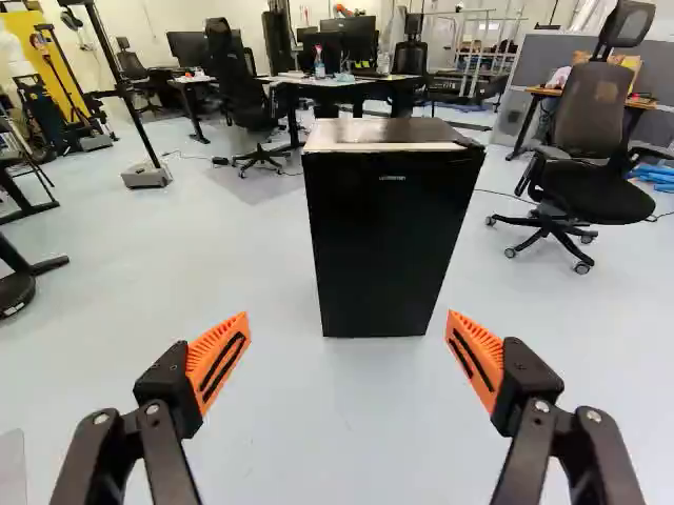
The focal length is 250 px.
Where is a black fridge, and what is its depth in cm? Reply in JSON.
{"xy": [394, 236], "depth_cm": 78.6}
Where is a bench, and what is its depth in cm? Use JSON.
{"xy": [394, 78], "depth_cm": 229.4}
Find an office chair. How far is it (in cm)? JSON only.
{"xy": [590, 189], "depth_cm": 127.6}
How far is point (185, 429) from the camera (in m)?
0.12
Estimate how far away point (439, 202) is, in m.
0.71
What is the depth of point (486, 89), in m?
4.96
